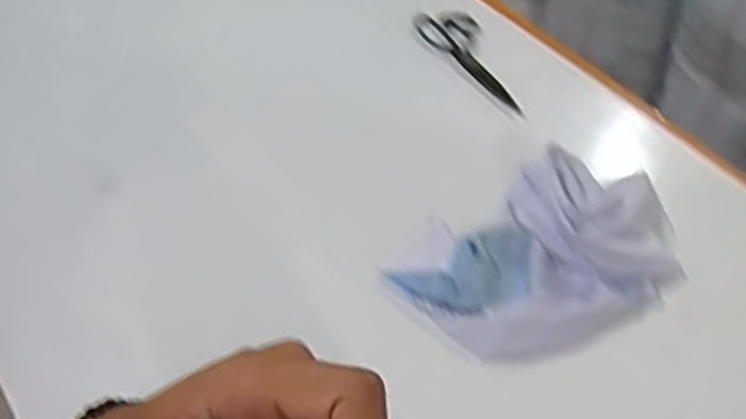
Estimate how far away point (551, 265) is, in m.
0.762
